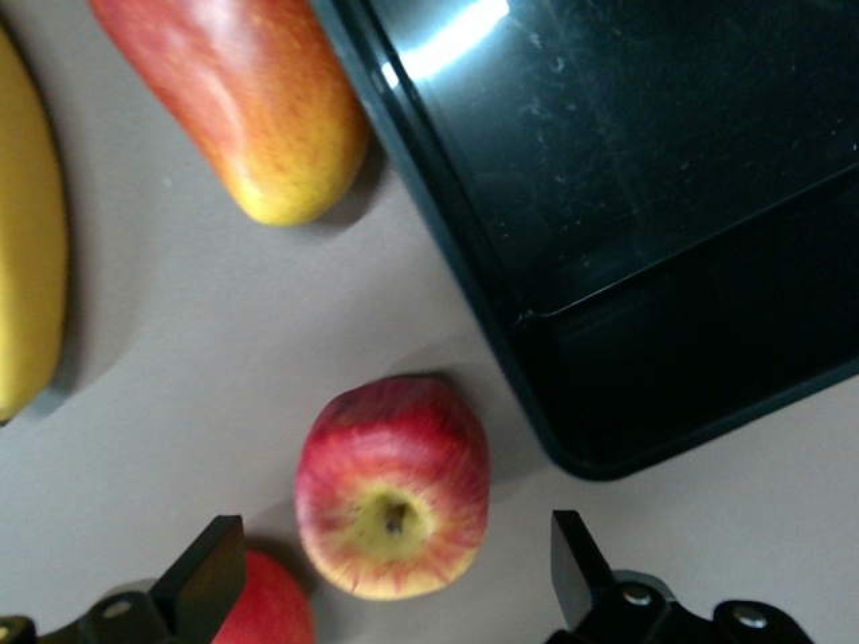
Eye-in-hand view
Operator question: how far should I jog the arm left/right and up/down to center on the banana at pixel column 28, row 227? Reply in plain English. Jog 0.13 m left and 0.10 m up.
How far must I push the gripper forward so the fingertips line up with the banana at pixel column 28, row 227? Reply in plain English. 0.03 m along the approach axis.
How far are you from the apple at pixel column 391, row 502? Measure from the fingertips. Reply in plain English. The gap is 0.01 m.
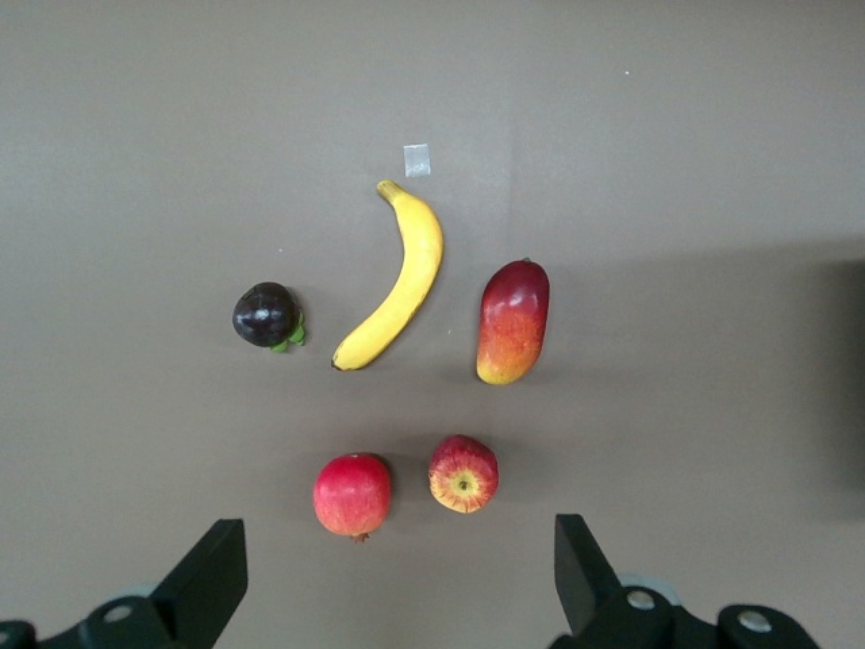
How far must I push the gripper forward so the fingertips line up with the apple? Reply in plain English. 0.32 m along the approach axis.
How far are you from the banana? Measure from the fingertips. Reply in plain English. The gap is 0.35 m.
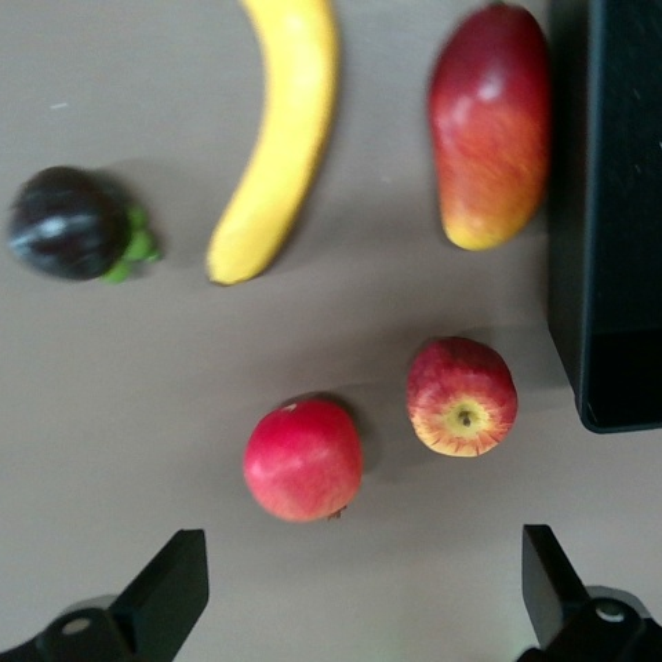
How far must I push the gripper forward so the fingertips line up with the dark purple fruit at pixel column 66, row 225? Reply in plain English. 0.12 m along the approach axis.
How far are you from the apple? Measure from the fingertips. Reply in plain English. The gap is 0.16 m.
